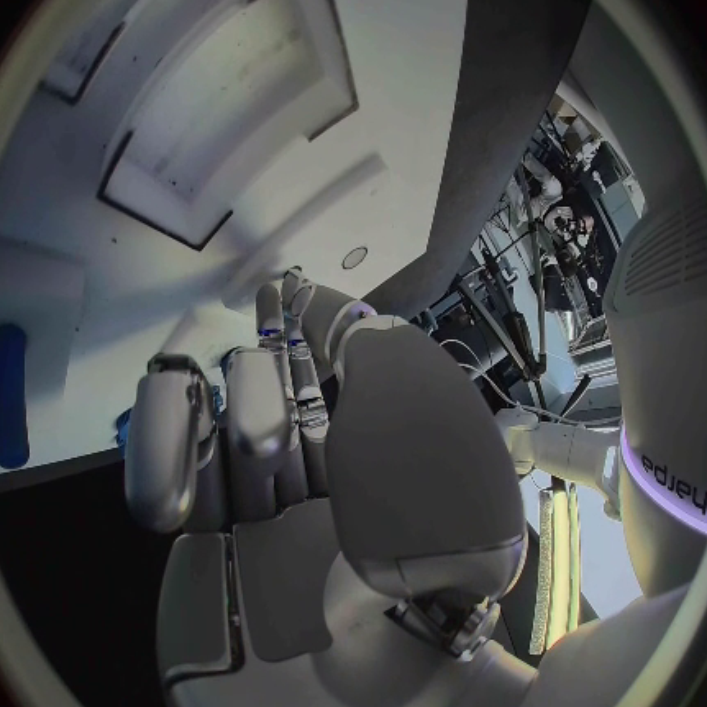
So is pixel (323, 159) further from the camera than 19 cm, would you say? no
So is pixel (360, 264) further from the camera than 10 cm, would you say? yes
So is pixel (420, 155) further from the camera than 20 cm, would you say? no
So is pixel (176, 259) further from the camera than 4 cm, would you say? yes
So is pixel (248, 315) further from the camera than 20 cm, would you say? no
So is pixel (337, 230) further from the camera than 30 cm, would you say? no
